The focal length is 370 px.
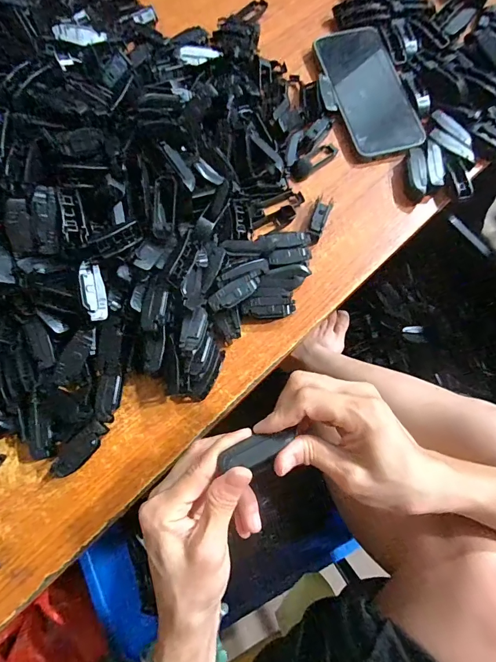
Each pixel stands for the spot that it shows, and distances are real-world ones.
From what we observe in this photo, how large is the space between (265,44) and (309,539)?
0.812 meters

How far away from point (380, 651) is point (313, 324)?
0.798ft

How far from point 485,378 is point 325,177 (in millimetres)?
591

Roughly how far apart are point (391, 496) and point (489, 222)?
1.089m

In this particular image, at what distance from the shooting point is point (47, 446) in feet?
0.949

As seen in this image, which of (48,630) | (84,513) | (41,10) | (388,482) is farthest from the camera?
(48,630)

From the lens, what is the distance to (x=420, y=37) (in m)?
0.421

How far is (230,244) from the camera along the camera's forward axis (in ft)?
1.073

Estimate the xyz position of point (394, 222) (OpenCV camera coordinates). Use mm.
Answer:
(148, -110, 373)

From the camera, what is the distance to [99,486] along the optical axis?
0.965 ft

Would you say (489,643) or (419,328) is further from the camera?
(419,328)

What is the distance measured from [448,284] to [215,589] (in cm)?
70.5

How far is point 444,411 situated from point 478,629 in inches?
6.74

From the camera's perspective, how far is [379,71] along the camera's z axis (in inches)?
15.70

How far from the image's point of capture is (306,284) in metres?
0.352

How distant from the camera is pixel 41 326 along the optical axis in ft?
0.970

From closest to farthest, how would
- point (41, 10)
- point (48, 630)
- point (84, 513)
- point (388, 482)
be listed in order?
point (388, 482)
point (84, 513)
point (41, 10)
point (48, 630)

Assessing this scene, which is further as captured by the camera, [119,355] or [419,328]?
[419,328]

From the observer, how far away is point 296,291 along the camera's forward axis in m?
0.350

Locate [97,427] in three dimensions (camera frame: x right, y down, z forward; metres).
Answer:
(-0.121, 0.078, 0.297)

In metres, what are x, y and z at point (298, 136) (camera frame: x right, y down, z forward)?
(0.051, -0.199, 0.378)

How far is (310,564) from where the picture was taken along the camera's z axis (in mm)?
718
